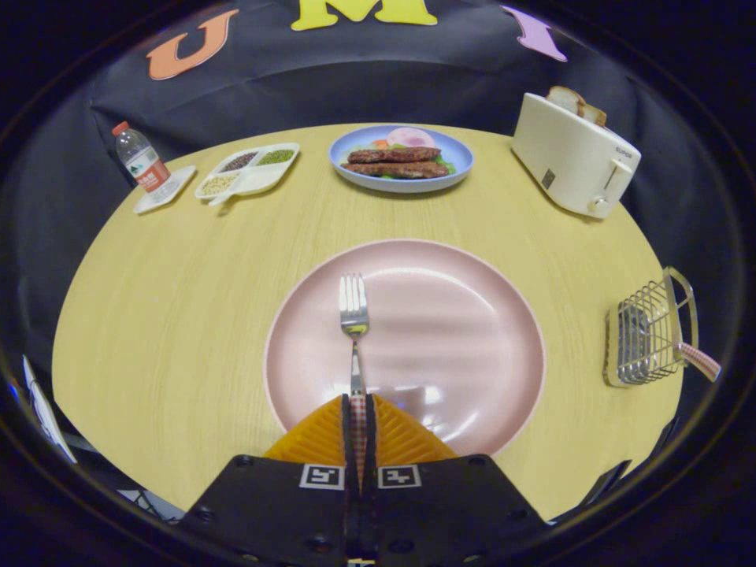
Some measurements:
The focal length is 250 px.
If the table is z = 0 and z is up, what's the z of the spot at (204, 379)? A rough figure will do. 0 centimeters
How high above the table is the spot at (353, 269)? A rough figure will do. 2 centimeters
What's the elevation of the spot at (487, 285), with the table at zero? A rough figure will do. 2 centimeters
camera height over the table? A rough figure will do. 19 centimeters
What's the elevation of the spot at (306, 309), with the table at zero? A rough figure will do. 2 centimeters
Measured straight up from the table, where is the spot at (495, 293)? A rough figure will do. 2 centimeters
